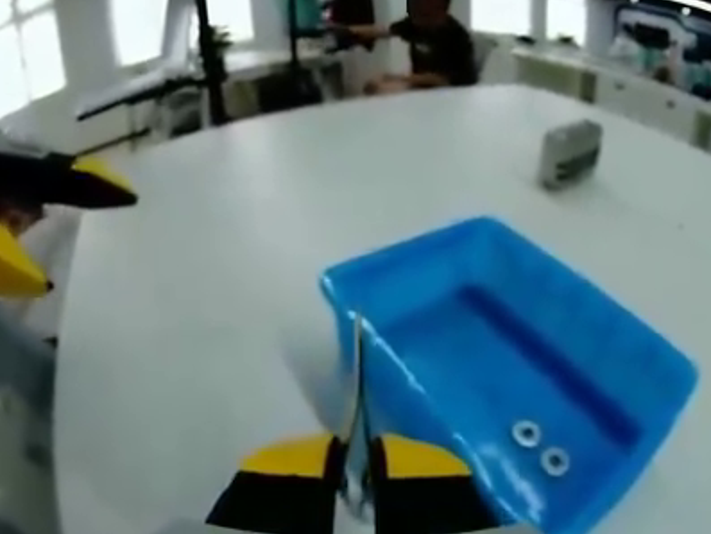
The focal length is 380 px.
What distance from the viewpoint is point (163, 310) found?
253 millimetres

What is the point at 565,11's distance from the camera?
433.6cm

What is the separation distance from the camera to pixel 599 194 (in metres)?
0.379

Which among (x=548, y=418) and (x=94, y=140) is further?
(x=94, y=140)

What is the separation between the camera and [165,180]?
45.9cm

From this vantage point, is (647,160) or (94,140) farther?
(94,140)

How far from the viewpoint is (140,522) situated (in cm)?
12.9

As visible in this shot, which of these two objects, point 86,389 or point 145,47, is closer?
point 86,389

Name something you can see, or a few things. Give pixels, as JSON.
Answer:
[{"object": "tweezers", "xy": [357, 432]}]

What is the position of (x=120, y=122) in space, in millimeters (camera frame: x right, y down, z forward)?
(-2438, -1468, 3177)

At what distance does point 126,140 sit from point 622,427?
4.289 metres

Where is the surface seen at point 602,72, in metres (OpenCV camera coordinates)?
(1.651, -1.268, 1.877)

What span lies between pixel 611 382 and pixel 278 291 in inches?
8.83

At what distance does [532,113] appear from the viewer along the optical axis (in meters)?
0.685

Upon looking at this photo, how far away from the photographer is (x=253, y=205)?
38.0 centimetres

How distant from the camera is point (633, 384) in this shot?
152 mm

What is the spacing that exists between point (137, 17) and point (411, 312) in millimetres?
4109

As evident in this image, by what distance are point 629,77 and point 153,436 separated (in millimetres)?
2752
